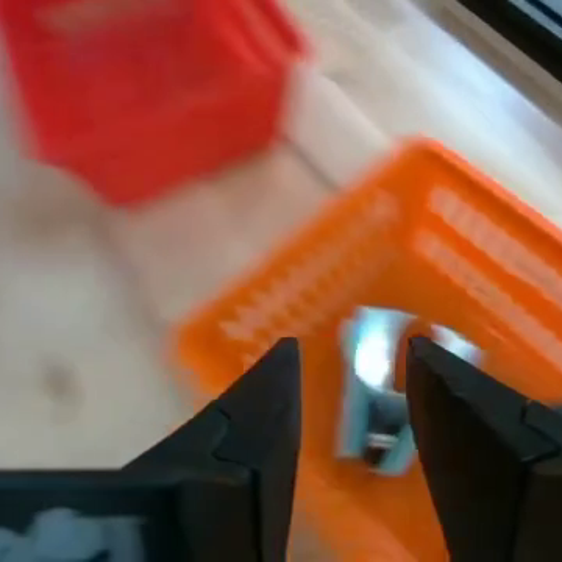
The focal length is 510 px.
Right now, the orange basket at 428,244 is 4.2 in from the gripper tips.
